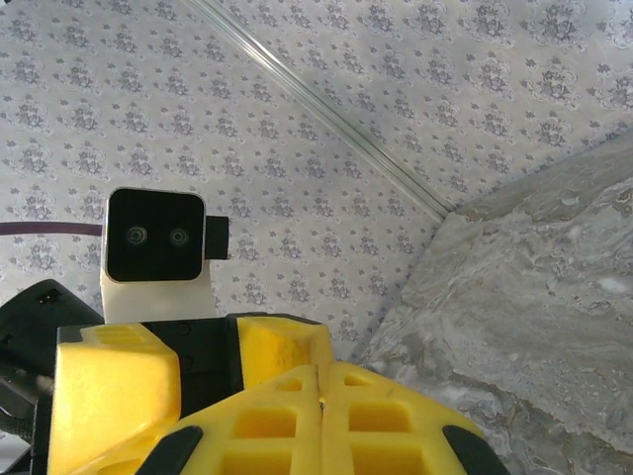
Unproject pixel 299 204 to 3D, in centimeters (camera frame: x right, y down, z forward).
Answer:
(-3.9, -6.7, 78.9)

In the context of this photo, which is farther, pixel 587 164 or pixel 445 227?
pixel 445 227

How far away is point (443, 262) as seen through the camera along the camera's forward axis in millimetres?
685

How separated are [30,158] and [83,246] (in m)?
0.180

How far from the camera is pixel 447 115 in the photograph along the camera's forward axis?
0.669 meters

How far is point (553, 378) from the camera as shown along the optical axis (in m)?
0.338

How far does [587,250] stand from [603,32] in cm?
25.3

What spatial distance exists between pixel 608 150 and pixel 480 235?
0.691ft

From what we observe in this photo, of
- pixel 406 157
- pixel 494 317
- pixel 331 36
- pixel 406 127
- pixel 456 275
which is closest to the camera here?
pixel 494 317

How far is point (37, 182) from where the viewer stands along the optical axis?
65.6cm

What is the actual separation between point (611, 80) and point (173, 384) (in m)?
0.589

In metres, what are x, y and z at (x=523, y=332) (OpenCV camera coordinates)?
(0.217, 0.100, 0.405)

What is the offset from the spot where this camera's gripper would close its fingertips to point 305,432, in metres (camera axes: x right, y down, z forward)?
(-0.003, -0.004, -0.031)

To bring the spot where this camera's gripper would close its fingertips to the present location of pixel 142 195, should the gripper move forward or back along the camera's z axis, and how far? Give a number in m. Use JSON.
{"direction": "forward", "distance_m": 0.063}

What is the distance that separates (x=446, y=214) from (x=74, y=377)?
33.27 inches

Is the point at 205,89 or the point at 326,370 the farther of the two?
the point at 205,89

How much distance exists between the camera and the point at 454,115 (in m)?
0.660

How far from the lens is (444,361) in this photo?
48.8 cm

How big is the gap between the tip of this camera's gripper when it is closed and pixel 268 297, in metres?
0.649

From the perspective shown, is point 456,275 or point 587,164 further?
point 456,275

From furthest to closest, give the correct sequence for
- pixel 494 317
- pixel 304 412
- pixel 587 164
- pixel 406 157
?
pixel 406 157 → pixel 587 164 → pixel 494 317 → pixel 304 412

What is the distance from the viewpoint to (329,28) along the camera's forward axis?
681mm

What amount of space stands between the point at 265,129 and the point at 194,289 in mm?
681

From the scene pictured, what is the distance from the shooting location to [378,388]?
0.251 ft

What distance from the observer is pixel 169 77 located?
76.0 cm

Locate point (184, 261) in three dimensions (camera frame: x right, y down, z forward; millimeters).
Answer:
(-57, 10, 164)

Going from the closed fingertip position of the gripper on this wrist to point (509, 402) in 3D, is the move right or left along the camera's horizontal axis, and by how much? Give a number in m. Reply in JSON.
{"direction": "right", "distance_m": 0.178}
